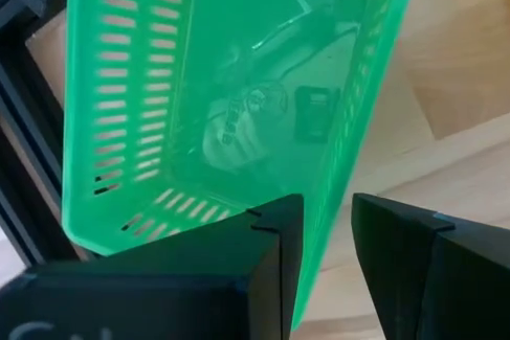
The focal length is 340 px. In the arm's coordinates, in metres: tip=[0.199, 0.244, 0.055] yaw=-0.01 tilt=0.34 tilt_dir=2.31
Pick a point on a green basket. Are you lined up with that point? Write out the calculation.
Green basket: at (228, 53)
Where the gripper would land: (344, 183)
Offset right in the image ~ -0.054 m
Offset up in the image ~ 0.061 m
Image right, in the arm's axes = (cos(yaw), sin(yaw)) = (cos(-0.01), sin(-0.01)) = (1.000, -0.010)
Image up, in the arm's axes = (-sin(yaw), cos(yaw)) = (0.010, 1.000)
Move = offset right * image right + offset up * image up = -0.054 * (1.000, -0.010) + 0.061 * (0.010, 1.000) = (-0.053, 0.062) m
New position = tip + move = (0.199, 0.244) + (-0.053, 0.062) = (0.146, 0.306) m
Distance to move = sqrt((-0.053)**2 + 0.062**2) = 0.082 m
Lined up (within 0.02 m)? 0.082 >= 0.02, so no
